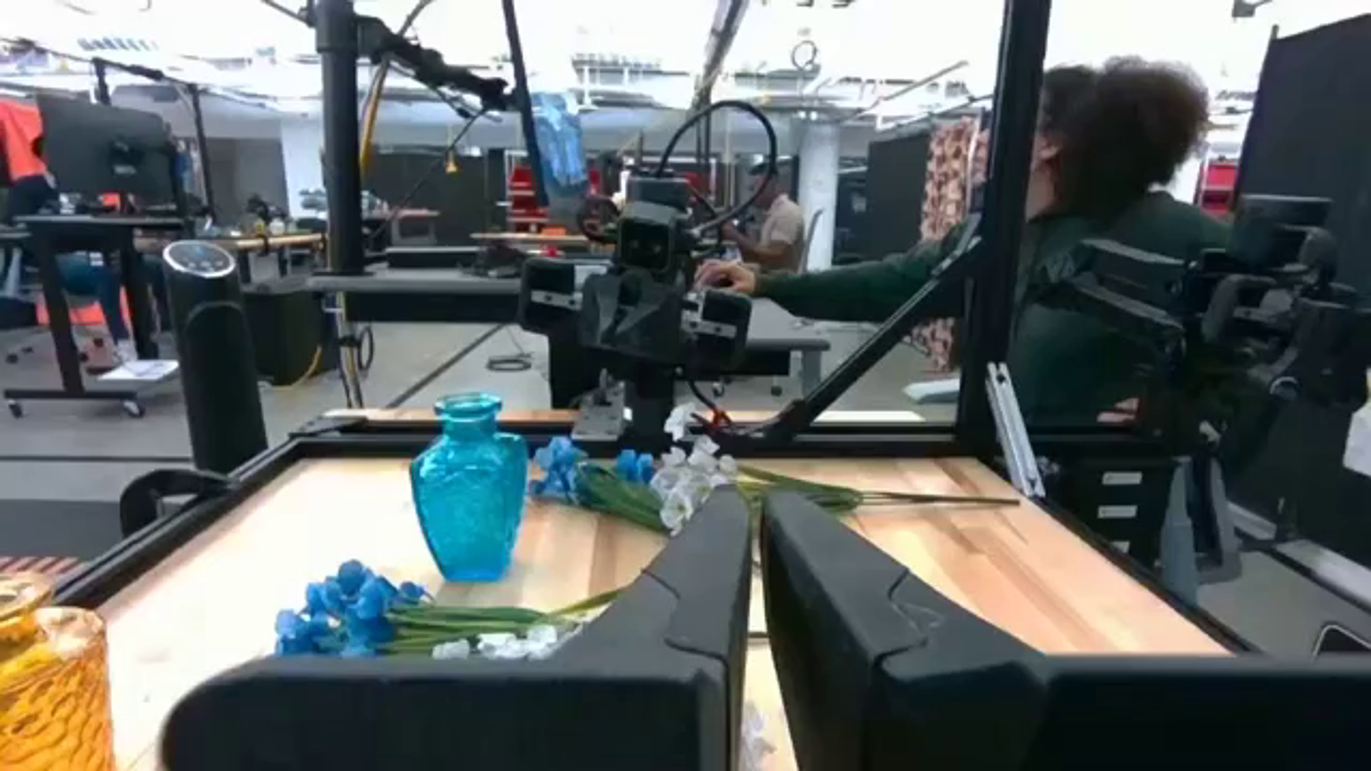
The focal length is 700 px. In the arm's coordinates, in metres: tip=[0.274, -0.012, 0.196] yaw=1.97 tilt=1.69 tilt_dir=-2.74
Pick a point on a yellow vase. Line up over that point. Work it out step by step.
Yellow vase: pixel (54, 667)
Spot straight below the gripper: below the picture
Offset right in the picture ≈ -0.268 m
Offset up in the picture ≈ 0.145 m
Picture right, in the arm's axes = (cos(yaw), sin(yaw)) = (cos(1.97), sin(1.97)) = (-0.389, 0.921)
Picture up, in the arm's axes = (-sin(yaw), cos(yaw)) = (-0.921, -0.389)
Move = offset right × picture right + offset up × picture up = -0.268 × (-0.389, 0.921) + 0.145 × (-0.921, -0.389) = (-0.029, -0.303) m
Target = tip + move = (0.274, -0.012) + (-0.029, -0.303) = (0.245, -0.315) m
Distance to move = √((-0.029)² + (-0.303)²) = 0.304 m
Lined up before the move (within 0.02 m)? 0.304 ≥ 0.02, so no
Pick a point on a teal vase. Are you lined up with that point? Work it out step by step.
Teal vase: pixel (468, 474)
Spot straight below the gripper: below the picture
Offset right in the picture ≈ -0.159 m
Offset up in the picture ≈ 0.341 m
Picture right, in the arm's axes = (cos(yaw), sin(yaw)) = (cos(1.97), sin(1.97)) = (-0.389, 0.921)
Picture up, in the arm's axes = (-sin(yaw), cos(yaw)) = (-0.921, -0.389)
Move = offset right × picture right + offset up × picture up = -0.159 × (-0.389, 0.921) + 0.341 × (-0.921, -0.389) = (-0.252, -0.279) m
Target = tip + move = (0.274, -0.012) + (-0.252, -0.279) = (0.022, -0.291) m
Distance to move = √((-0.252)² + (-0.279)²) = 0.376 m
Lined up (within 0.02 m)? 0.376 ≥ 0.02, so no
